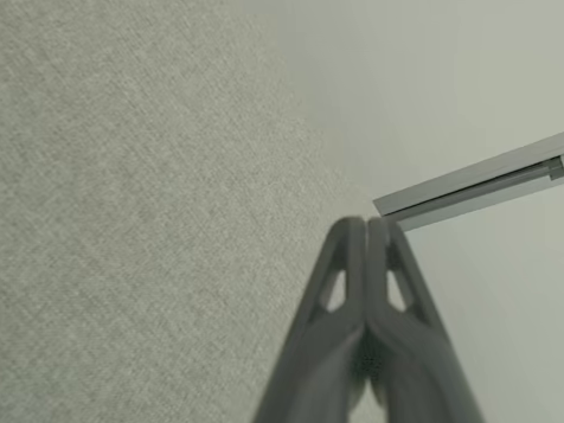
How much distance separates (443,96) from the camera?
26.53 inches

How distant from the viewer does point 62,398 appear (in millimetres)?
177

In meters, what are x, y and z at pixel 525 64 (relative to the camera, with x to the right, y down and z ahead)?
(0.279, -0.170, 0.624)

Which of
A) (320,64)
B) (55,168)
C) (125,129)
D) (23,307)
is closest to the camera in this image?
(23,307)

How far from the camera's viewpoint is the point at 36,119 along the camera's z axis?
0.202m

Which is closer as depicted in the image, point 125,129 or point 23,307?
point 23,307

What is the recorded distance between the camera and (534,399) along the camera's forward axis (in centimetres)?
87.6

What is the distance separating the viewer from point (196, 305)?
23.1 centimetres

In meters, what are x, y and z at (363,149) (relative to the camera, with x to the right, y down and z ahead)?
(0.107, -0.081, 0.744)

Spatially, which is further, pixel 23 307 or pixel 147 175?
pixel 147 175

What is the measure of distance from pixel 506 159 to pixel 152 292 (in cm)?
58.7

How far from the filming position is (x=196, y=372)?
21.9 cm

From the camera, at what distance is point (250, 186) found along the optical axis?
0.290 metres

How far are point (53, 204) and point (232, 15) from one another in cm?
18.7

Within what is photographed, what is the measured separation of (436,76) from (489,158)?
127mm

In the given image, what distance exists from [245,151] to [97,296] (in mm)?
123

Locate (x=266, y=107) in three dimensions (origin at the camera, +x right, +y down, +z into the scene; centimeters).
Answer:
(-0.8, -6.0, 33.3)

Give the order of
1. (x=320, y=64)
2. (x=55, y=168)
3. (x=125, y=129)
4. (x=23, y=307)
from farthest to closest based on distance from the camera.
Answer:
(x=320, y=64), (x=125, y=129), (x=55, y=168), (x=23, y=307)

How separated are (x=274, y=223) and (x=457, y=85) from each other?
0.452 meters

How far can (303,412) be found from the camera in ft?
0.223

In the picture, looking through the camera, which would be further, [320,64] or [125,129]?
[320,64]

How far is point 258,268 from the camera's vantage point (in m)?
0.271

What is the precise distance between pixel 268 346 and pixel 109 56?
136 millimetres
